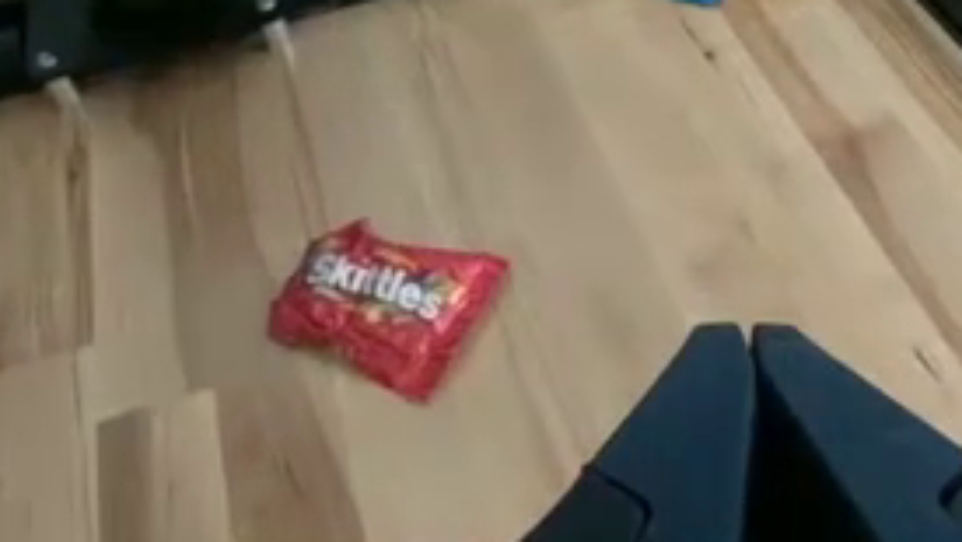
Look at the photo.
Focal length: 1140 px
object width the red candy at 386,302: 5.1 centimeters.
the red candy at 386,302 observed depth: 44.2 centimeters.
